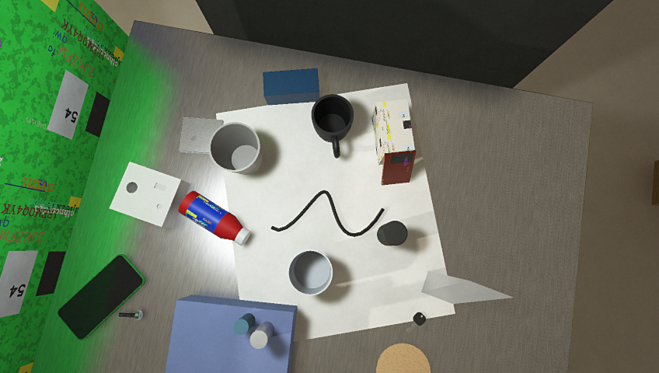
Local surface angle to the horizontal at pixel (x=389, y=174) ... 65°
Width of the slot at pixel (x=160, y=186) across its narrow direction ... 1.0 centimetres
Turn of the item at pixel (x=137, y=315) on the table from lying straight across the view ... 2°
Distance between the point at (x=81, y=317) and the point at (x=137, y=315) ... 9.9 centimetres
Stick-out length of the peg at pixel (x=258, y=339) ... 6.7 centimetres
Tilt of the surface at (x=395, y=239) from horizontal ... 0°
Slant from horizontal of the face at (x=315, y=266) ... 0°
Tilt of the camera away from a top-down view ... 9°
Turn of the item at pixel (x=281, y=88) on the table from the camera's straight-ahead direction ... 86°
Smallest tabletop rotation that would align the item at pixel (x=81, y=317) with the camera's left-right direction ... 44°
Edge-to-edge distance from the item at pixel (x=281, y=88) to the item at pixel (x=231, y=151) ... 7.4 centimetres
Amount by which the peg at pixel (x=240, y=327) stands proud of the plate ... 5.2 centimetres
